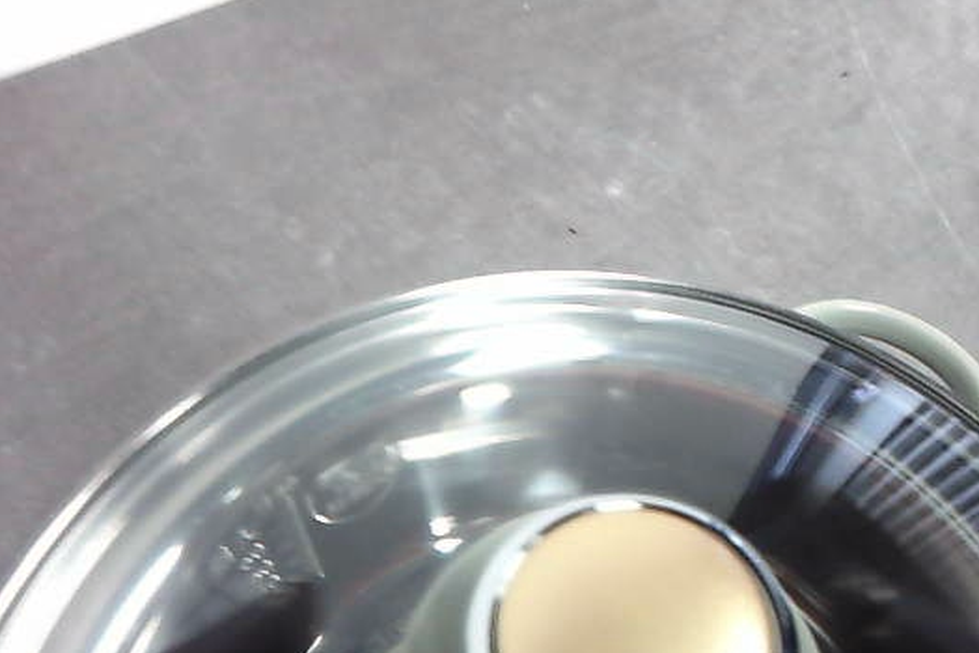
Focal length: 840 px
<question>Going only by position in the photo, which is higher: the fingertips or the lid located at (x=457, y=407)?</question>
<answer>the lid located at (x=457, y=407)</answer>
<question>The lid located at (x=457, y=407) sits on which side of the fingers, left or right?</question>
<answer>left</answer>
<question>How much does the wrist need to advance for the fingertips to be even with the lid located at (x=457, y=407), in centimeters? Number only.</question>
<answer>10</answer>
